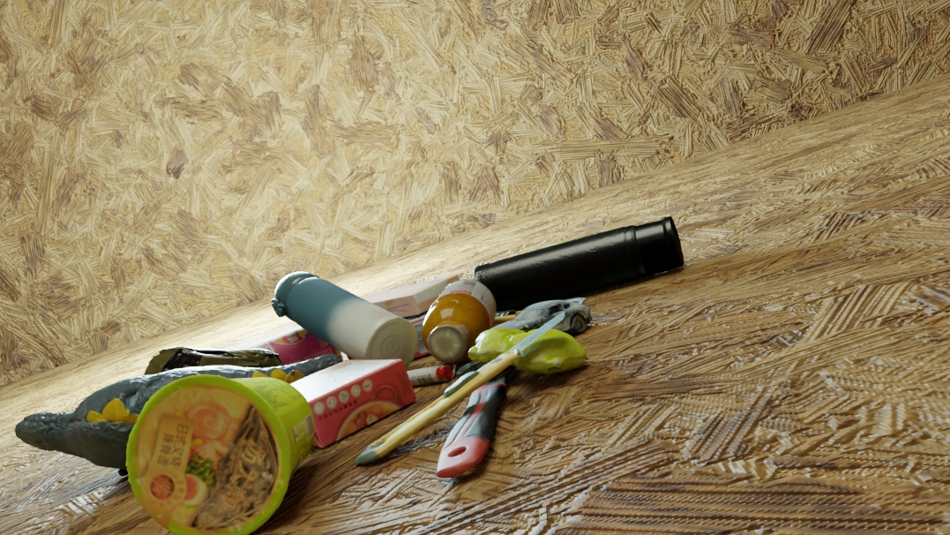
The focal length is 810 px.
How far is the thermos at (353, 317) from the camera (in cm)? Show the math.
Opposite edges: (275, 287), (414, 357)
Actual size across the line of sight ≈ 17.3 cm
Size in the image = √((414 − 275)² + (357 − 287)²) = 156 px
Depth = focal length × actual size / size in the image = 810 × 17.3 / 156 = 89.8 cm
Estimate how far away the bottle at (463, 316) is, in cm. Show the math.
Opposite edges: (483, 284), (432, 355)
Actual size across the line of sight ≈ 9.2 cm
Size in the image = √((483 − 432)² + (355 − 284)²) = 87 px
Depth = focal length × actual size / size in the image = 810 × 9.2 / 87 = 85.7 cm
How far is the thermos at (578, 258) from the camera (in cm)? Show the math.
Opposite edges: (491, 291), (680, 240)
Actual size across the line of sight ≈ 23.5 cm
Size in the image = √((680 − 491)² + (291 − 240)²) = 196 px
Depth = focal length × actual size / size in the image = 810 × 23.5 / 196 = 97.1 cm
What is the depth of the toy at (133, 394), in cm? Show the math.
Opposite edges: (71, 454), (335, 355)
Actual size across the line of sight ≈ 28.3 cm
Size in the image = √((335 − 71)² + (454 − 355)²) = 282 px
Depth = focal length × actual size / size in the image = 810 × 28.3 / 282 = 81.3 cm
